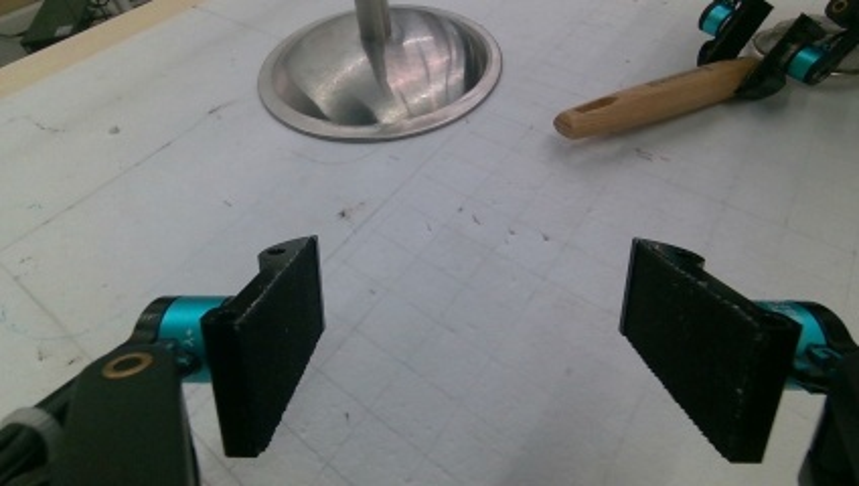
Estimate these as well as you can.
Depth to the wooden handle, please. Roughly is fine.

8 inches from the camera.

